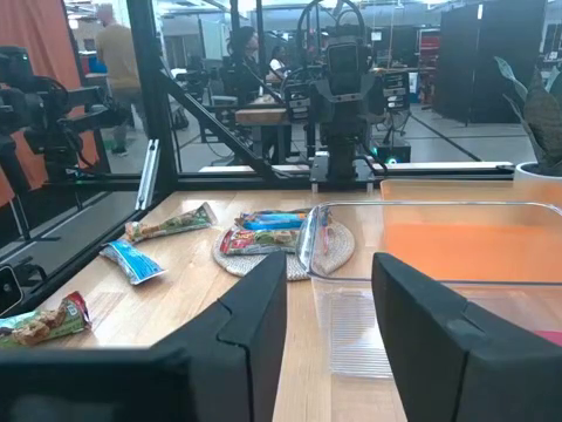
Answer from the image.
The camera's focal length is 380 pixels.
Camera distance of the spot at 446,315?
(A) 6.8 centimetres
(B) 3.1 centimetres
A
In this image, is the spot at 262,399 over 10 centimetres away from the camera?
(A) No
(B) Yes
A
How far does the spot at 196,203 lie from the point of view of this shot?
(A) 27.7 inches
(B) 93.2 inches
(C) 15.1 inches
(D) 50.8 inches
A
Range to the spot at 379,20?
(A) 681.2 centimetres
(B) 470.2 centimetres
B
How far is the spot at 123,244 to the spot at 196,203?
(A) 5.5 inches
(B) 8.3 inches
B
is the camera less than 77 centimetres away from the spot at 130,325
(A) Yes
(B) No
A
